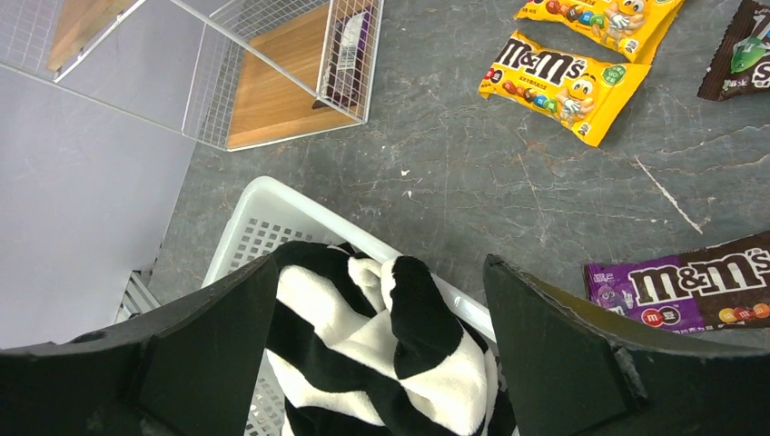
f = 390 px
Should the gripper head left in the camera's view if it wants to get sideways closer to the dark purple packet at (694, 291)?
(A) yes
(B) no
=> B
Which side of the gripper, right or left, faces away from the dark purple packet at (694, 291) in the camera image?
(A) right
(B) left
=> B
